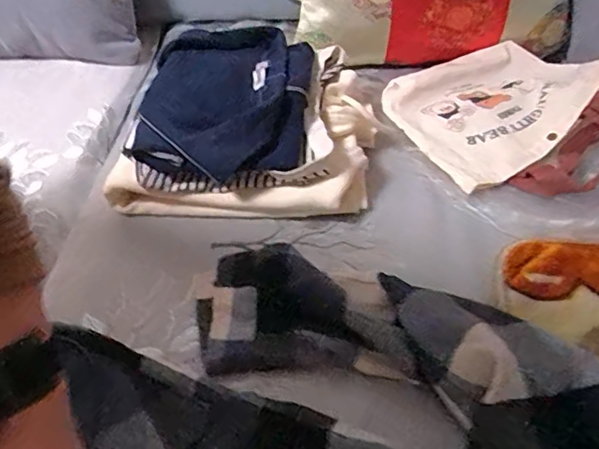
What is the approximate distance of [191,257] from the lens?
631mm

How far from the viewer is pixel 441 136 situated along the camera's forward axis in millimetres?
741

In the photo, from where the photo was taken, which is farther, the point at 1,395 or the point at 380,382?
the point at 380,382

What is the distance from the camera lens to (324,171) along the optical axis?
61.7cm

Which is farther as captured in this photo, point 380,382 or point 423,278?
point 423,278

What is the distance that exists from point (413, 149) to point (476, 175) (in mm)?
90

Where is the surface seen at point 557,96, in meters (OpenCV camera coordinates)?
(0.340, -0.171, 0.736)

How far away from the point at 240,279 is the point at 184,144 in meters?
0.172

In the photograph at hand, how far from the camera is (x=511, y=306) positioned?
0.556 m

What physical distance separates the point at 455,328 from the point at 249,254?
23.0 centimetres

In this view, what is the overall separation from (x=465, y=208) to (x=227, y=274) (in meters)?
0.293

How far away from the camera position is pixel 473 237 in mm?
632

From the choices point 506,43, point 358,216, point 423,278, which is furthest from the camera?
point 506,43

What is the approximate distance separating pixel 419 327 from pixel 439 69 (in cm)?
48.2

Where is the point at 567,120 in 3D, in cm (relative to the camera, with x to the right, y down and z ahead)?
(33.4, -13.2, 70.0)

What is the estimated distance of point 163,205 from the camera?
0.666m

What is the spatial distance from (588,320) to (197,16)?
0.812 meters

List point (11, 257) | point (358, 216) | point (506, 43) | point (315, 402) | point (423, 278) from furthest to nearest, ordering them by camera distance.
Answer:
point (506, 43) > point (358, 216) > point (423, 278) > point (315, 402) > point (11, 257)

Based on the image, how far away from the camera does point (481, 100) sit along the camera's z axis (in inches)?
31.08

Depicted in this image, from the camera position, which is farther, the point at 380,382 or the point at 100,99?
the point at 100,99

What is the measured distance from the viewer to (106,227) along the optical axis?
0.671 meters

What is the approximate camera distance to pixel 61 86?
0.913 metres

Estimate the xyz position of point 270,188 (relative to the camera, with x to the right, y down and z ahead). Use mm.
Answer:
(-35, -43, 636)
